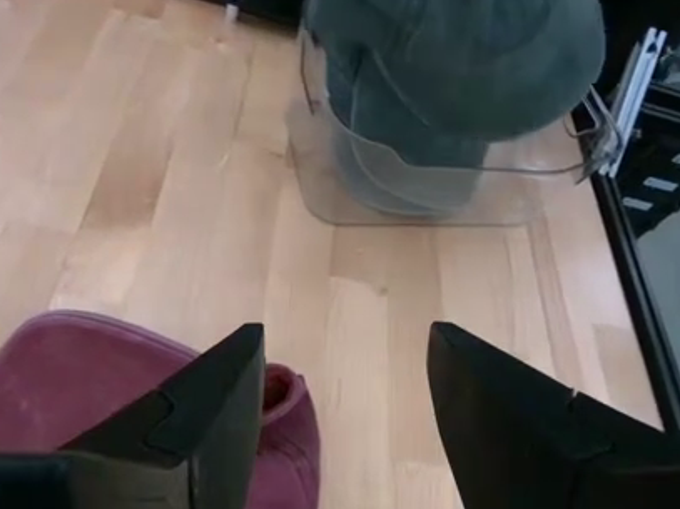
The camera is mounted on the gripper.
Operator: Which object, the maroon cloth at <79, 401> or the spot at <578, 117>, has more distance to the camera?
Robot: the spot at <578, 117>
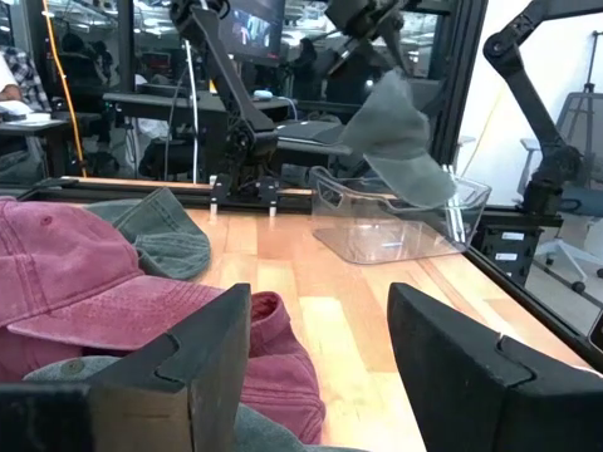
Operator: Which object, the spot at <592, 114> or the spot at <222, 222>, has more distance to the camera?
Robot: the spot at <592, 114>
